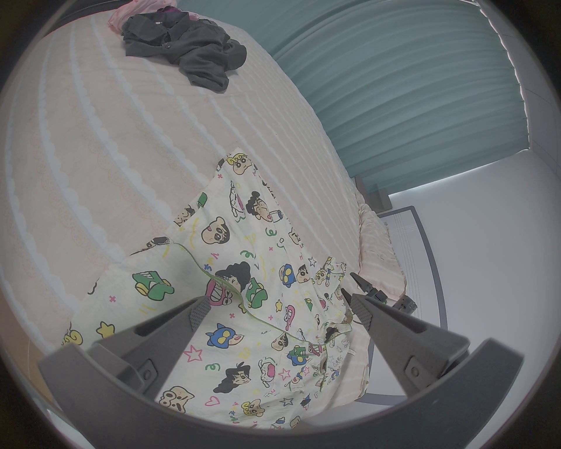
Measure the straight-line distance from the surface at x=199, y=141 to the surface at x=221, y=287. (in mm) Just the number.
236

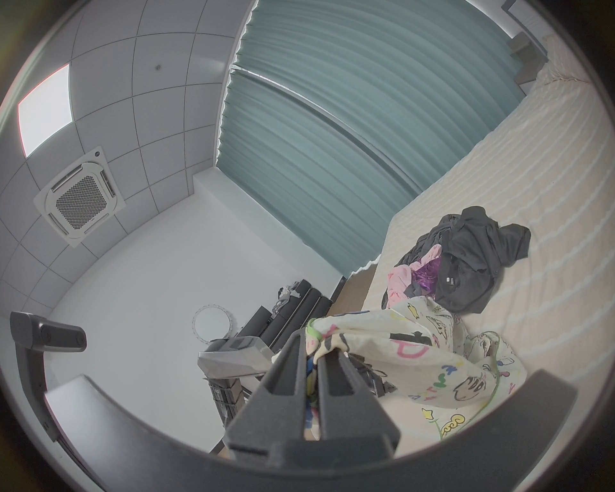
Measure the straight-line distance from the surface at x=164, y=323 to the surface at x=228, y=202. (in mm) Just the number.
1818

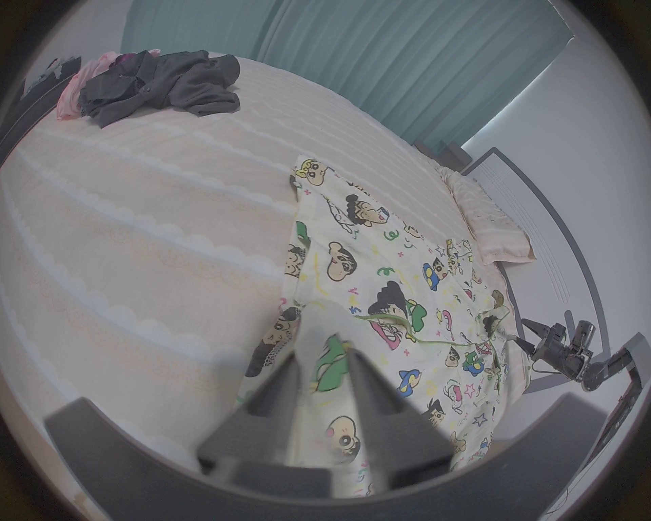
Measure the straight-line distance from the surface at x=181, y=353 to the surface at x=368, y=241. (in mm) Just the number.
213

